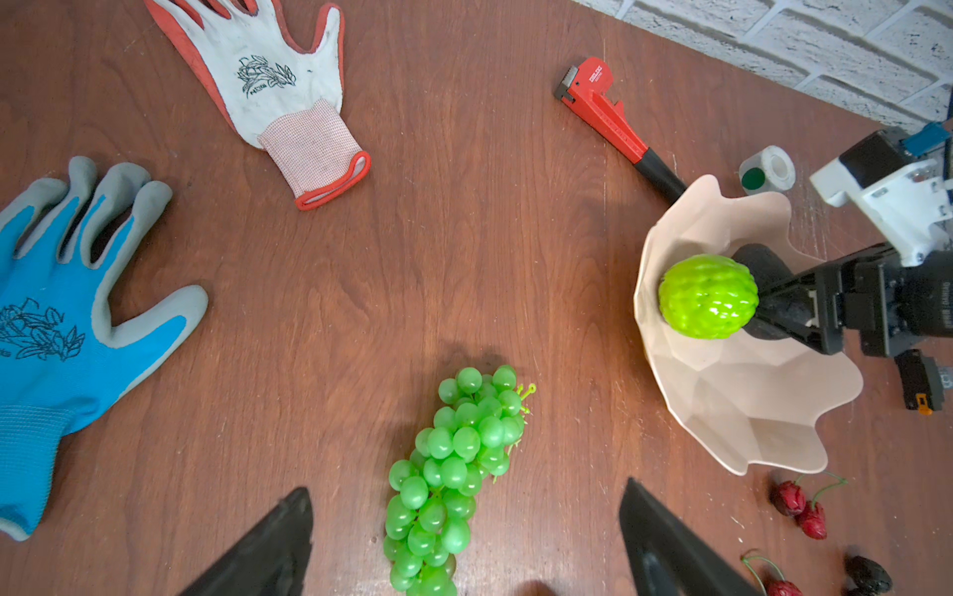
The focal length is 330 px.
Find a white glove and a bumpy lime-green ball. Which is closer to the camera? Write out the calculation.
White glove: pixel (273, 85), depth ≈ 27.3 cm
Bumpy lime-green ball: pixel (706, 288), depth ≈ 30.3 cm
Compare the depths: 27.3 < 30.3
Closer: white glove
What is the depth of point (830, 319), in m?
0.272
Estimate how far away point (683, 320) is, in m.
0.321
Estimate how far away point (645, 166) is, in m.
0.366
